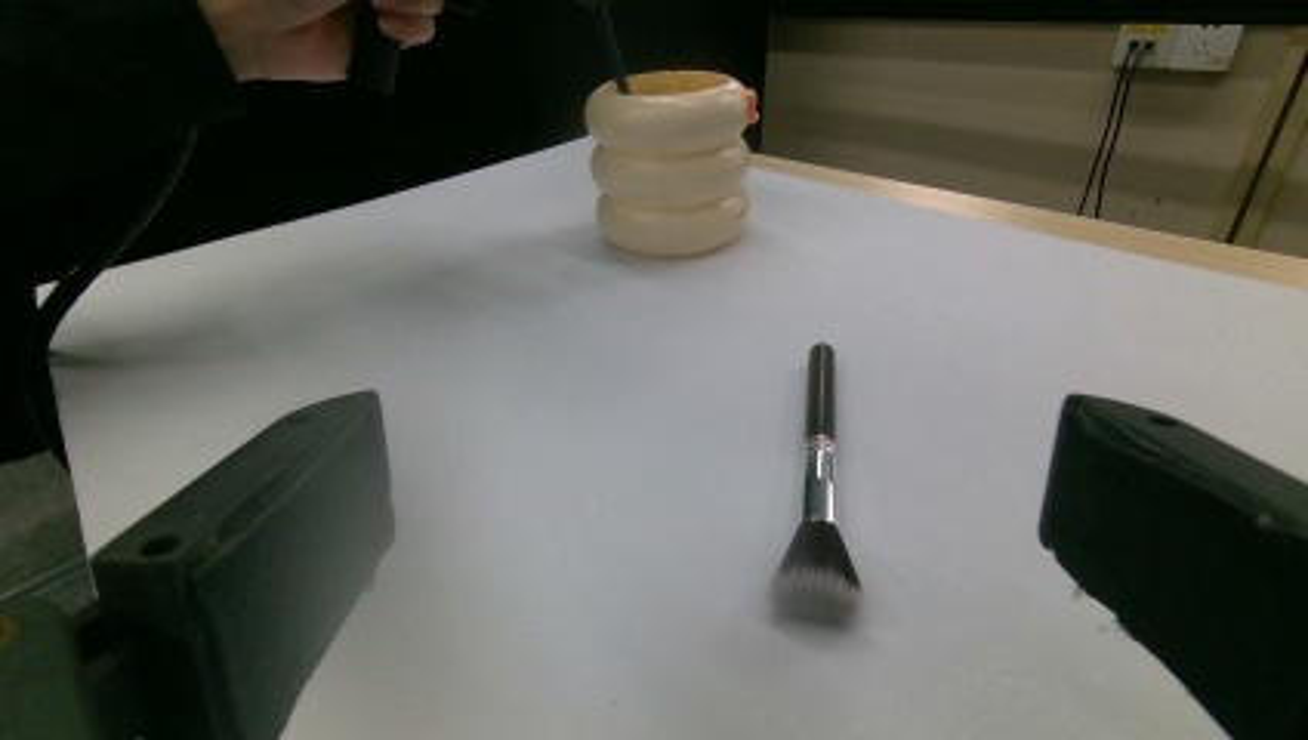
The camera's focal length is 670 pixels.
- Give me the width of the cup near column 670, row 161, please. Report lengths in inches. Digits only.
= 3.9
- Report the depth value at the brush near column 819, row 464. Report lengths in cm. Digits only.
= 24.1
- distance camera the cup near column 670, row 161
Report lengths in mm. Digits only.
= 393
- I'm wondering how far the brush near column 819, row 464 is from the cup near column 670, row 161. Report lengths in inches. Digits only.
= 8.8
